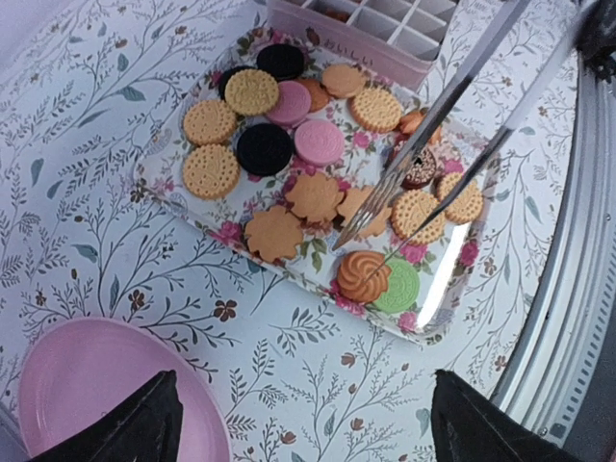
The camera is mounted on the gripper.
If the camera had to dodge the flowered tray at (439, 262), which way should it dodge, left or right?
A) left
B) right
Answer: A
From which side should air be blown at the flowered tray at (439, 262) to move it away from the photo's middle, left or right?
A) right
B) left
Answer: B
